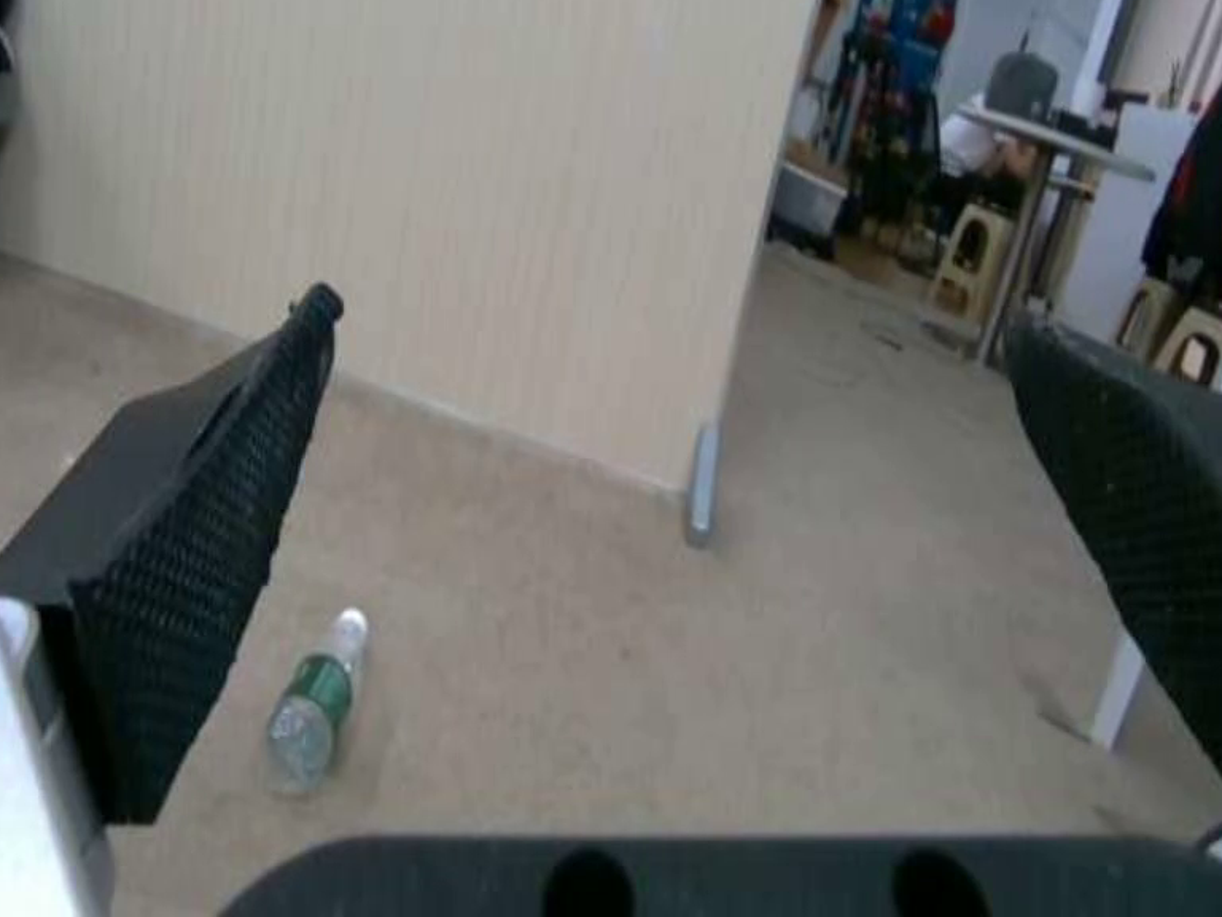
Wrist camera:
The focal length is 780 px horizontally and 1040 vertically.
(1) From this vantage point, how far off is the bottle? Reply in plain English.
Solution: Maybe 65.6 centimetres.
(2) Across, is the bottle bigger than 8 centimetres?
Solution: No.
